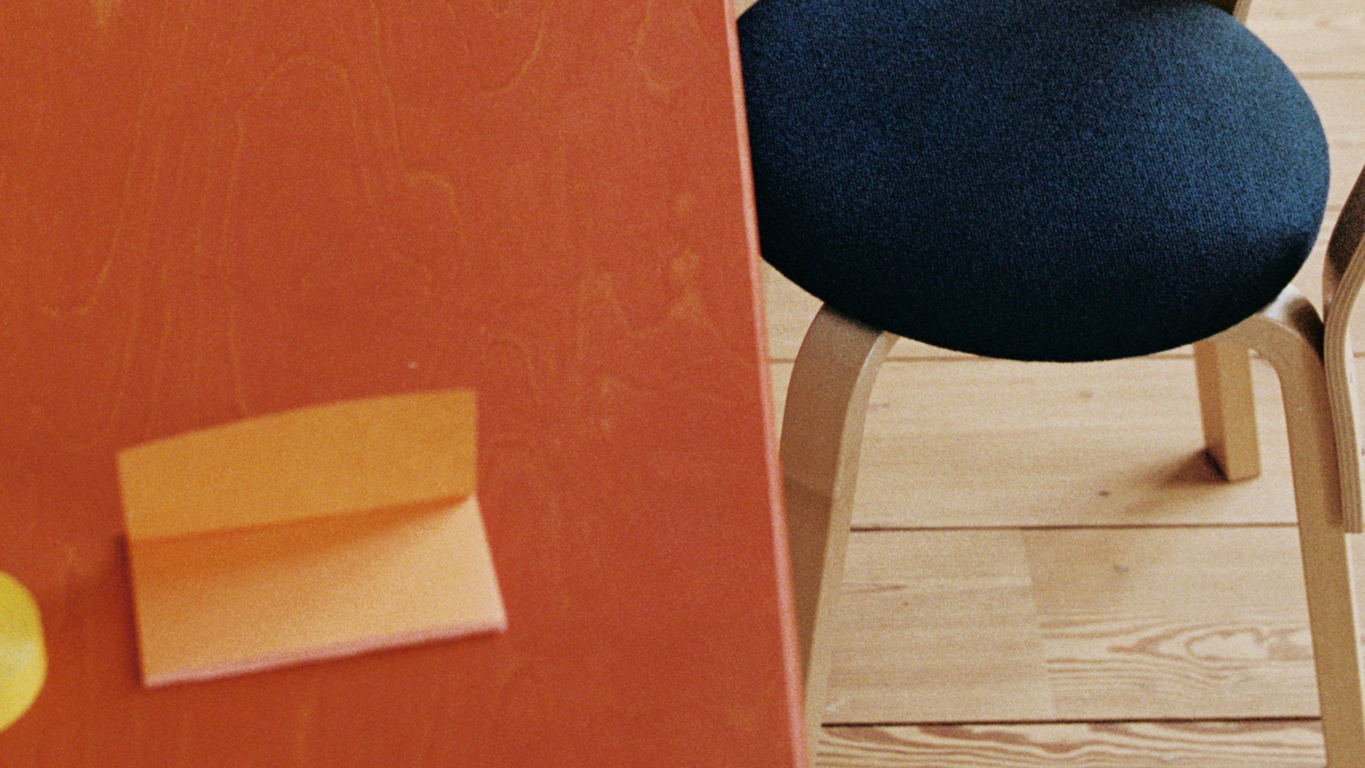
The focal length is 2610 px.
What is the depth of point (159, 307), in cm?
108.3
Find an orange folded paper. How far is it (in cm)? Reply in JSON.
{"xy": [306, 536], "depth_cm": 101.6}
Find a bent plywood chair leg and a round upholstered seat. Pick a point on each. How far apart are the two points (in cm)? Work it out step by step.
Bent plywood chair leg: at (822, 479), depth ≈ 146.0 cm
Round upholstered seat: at (1026, 153), depth ≈ 143.8 cm
Offset in the image plane ≈ 21.2 cm
Depth offset = 146.0 - 143.8 = 2.2 cm
Straight-line distance = sqrt(offset in the image plane^2 + depth offset^2) = sqrt(21.2^2 + 2.2^2) = 21.3 cm
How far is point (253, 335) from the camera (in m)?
1.074
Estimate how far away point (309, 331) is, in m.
1.074
